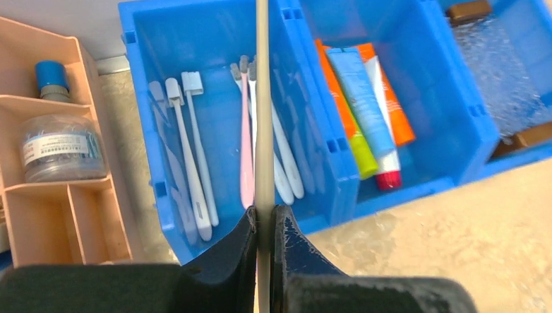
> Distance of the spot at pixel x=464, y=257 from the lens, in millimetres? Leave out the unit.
361
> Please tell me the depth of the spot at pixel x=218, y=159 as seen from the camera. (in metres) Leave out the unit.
0.351
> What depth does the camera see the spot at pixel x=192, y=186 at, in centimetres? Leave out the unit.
33.0
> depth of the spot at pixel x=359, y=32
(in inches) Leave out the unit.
14.9
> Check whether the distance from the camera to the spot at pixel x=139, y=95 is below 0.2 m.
no
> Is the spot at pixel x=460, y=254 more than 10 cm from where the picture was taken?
yes
